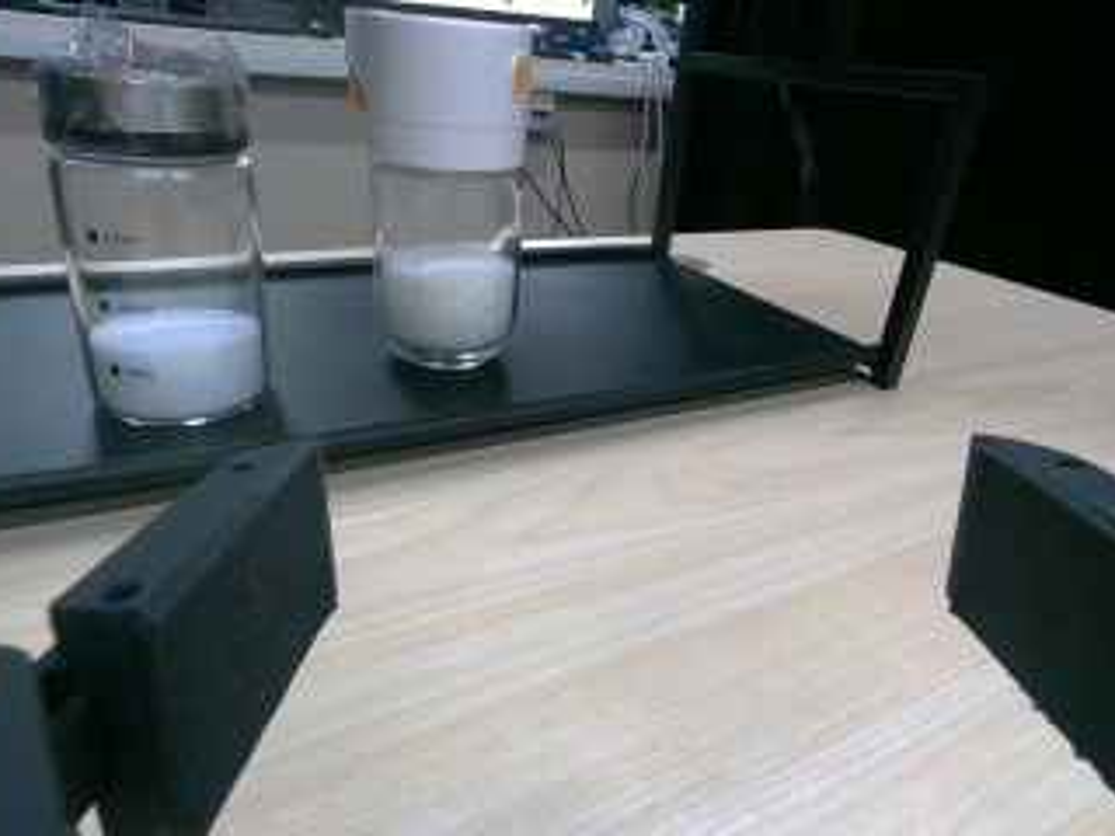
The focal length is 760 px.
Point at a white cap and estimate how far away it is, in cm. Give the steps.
Location: (440, 67)
Edge pixels: (354, 84), (527, 100)
Apparent span = √((527 − 354)² + (100 − 84)²) = 174 px
Real span ≈ 6.2 cm
Distance = focal length × real span / apparent span = 760 × 6.2 / 174 = 27.1 cm
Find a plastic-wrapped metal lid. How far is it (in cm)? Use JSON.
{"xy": [137, 99], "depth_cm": 20.6}
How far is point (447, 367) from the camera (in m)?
0.31
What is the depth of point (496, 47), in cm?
25.4
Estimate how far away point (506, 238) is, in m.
0.30
